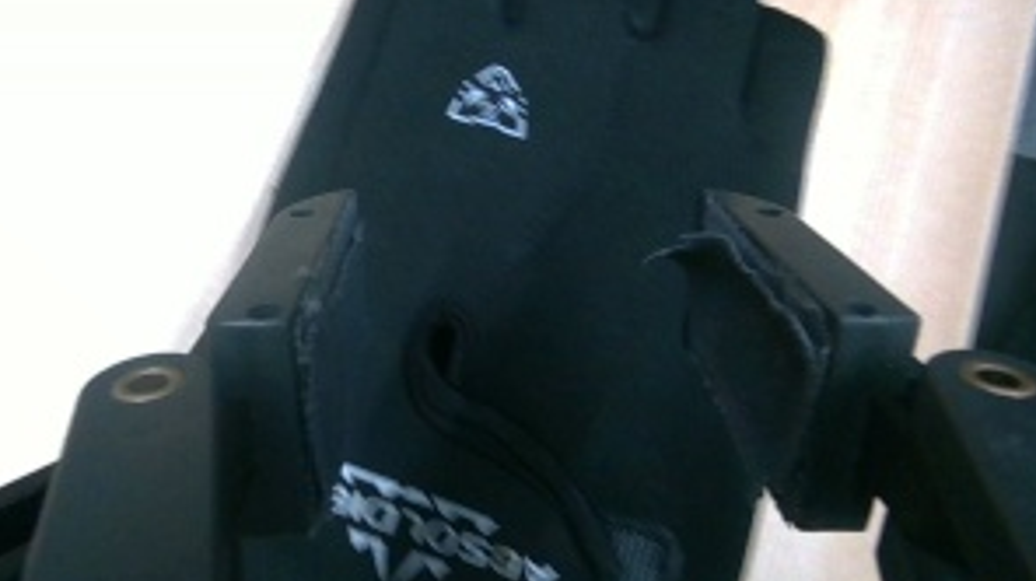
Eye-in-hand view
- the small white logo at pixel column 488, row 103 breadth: 15 millimetres
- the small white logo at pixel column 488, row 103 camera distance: 161 millimetres
